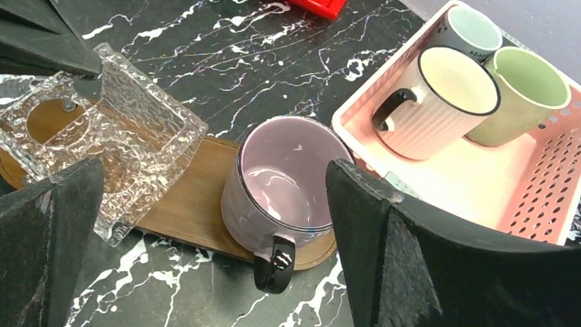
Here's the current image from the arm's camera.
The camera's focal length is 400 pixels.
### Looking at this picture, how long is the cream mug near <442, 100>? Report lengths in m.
I'd guess 0.12 metres.

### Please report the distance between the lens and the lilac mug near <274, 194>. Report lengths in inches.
14 inches.

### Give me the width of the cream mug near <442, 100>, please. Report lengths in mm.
It measures about 85 millimetres.

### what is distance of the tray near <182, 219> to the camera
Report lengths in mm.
Roughly 328 millimetres.

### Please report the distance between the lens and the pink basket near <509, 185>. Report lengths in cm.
I'd estimate 45 centimetres.

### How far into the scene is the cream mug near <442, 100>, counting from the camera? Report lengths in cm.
Roughly 36 centimetres.

